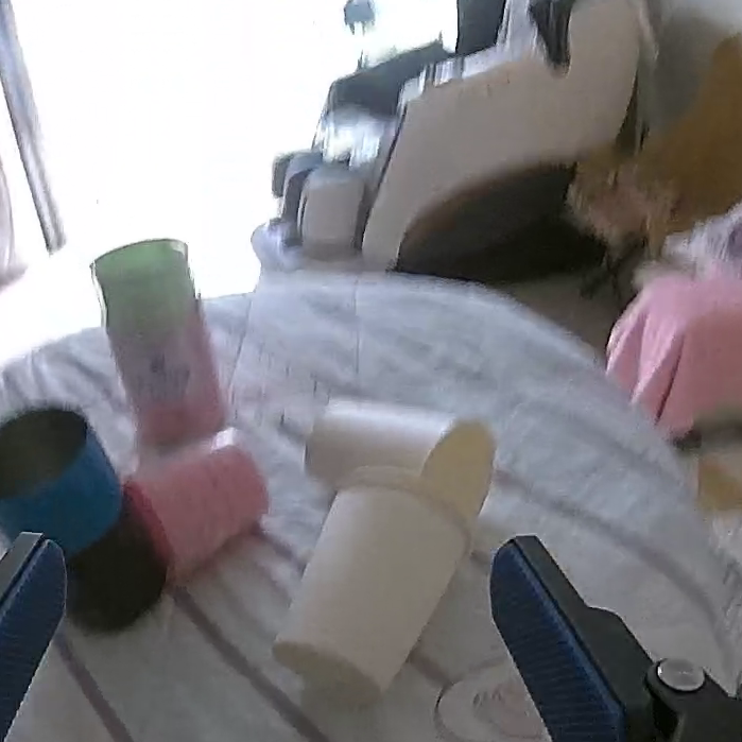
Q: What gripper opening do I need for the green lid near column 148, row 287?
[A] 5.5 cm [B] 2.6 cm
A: A
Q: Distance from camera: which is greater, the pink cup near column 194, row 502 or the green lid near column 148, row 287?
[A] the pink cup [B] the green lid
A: B
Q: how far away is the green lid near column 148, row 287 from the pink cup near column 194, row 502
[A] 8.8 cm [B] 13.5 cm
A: B
